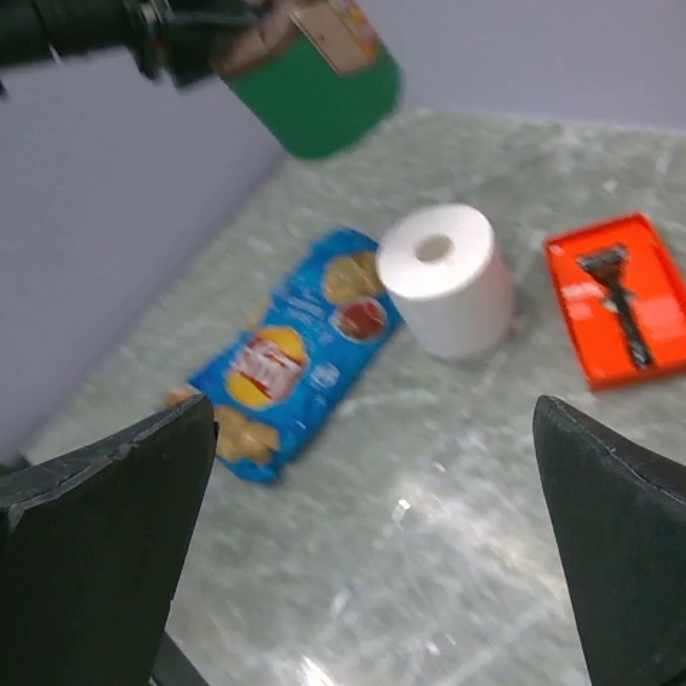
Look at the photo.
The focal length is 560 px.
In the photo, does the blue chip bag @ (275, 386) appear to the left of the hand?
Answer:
yes
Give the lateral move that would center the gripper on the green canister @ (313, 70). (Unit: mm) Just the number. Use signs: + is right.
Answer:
-53
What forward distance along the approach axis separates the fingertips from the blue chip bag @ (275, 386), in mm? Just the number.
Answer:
252
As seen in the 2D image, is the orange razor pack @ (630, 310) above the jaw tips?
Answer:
yes
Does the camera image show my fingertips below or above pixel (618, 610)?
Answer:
above
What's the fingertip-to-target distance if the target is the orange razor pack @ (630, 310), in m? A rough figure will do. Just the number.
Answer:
0.41
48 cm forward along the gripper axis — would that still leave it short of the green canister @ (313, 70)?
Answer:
no
